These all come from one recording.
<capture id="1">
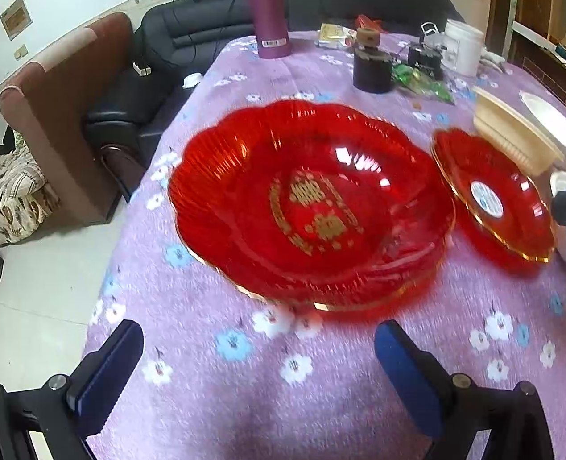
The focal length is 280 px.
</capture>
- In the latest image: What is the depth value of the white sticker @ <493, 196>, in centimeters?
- 22.0 cm
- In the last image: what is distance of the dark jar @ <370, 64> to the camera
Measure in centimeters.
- 31.3 cm
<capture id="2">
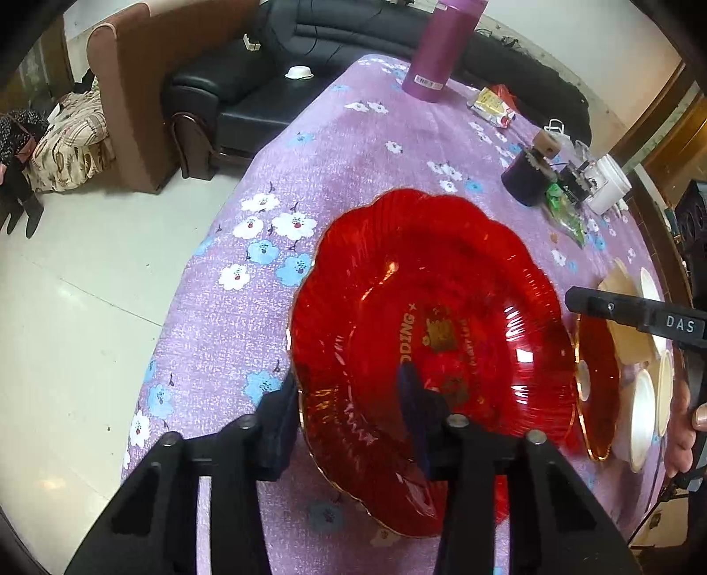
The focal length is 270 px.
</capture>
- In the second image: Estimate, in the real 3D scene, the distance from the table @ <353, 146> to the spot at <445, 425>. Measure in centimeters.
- 23.1 cm
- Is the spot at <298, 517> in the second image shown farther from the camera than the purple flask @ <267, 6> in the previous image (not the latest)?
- no
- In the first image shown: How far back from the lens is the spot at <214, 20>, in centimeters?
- 106.4 cm
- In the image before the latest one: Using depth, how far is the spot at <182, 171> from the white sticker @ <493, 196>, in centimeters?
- 29.0 cm
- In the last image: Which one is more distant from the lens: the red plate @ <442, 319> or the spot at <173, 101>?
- the spot at <173, 101>
